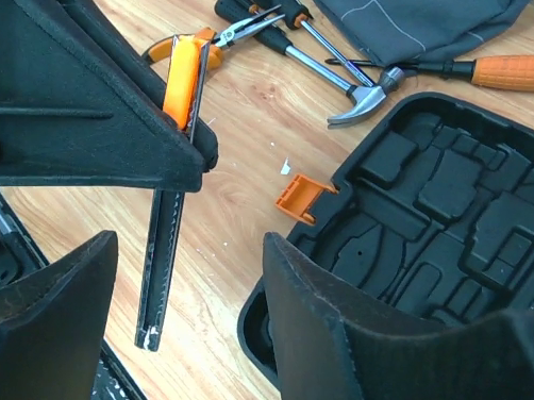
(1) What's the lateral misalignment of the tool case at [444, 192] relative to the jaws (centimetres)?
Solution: Probably 17.9 centimetres to the right.
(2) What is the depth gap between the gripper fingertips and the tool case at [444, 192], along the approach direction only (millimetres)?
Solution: Something like 109 millimetres.
